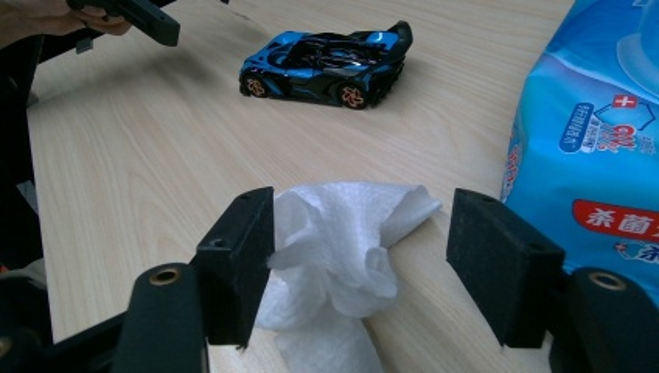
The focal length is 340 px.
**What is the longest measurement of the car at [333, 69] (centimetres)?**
13.1 cm

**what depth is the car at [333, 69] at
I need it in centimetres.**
24.1 cm

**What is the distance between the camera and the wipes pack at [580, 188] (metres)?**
0.105 m

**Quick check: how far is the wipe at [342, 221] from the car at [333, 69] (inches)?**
5.7 in

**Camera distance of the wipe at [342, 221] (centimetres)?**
13.6 cm

